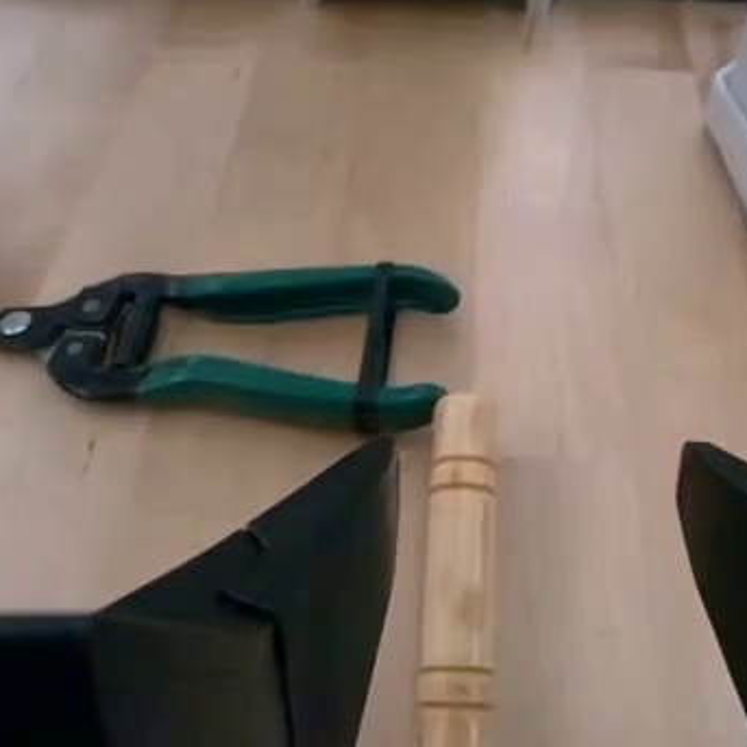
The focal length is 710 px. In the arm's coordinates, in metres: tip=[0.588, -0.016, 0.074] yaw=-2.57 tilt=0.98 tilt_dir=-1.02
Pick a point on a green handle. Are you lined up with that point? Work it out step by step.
Green handle: at (201, 380)
Going straight down, the gripper lands at: (512, 619)
Error right in the image ≈ -0.086 m
Error up in the image ≈ 0.059 m
Image right, in the arm's axes = (cos(yaw), sin(yaw)) = (cos(-2.57), sin(-2.57)) = (-0.841, -0.541)
Image up, in the arm's axes = (-sin(yaw), cos(yaw)) = (0.541, -0.841)
Move = error right * image right + error up * image up = -0.086 * (-0.841, -0.541) + 0.059 * (0.541, -0.841) = (0.104, -0.003) m
Goal = tip + move = (0.588, -0.016) + (0.104, -0.003) = (0.692, -0.019) m
Distance to move = sqrt(0.104^2 + (-0.003)^2) = 0.104 m
Lined up (within 0.02 m)? 0.104 >= 0.02, so no
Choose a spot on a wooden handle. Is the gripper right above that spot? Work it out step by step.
Wooden handle: at (451, 682)
Going straight down, the gripper lands at: (512, 619)
Error right in the image ≈ -0.014 m
Error up in the image ≈ -0.017 m
Image right, in the arm's axes = (cos(yaw), sin(yaw)) = (cos(-2.57), sin(-2.57)) = (-0.841, -0.541)
Image up, in the arm's axes = (-sin(yaw), cos(yaw)) = (0.541, -0.841)
Move = error right * image right + error up * image up = -0.014 * (-0.841, -0.541) + (-0.017) * (0.541, -0.841) = (0.003, 0.022) m
Goal = tip + move = (0.588, -0.016) + (0.003, 0.022) = (0.591, 0.006) m
Distance to move = sqrt(0.003^2 + 0.022^2) = 0.022 m
Lined up (within 0.02 m)? 0.022 >= 0.02, so no
